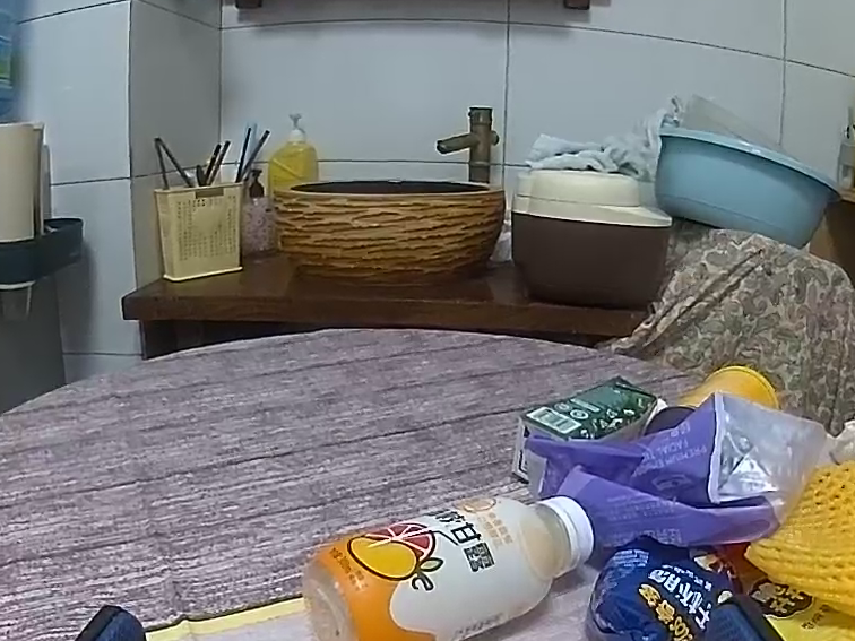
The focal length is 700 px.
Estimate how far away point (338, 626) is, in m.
0.277
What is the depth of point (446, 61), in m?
1.248
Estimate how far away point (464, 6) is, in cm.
120.1
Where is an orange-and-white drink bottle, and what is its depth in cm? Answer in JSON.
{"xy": [402, 591], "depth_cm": 27.2}
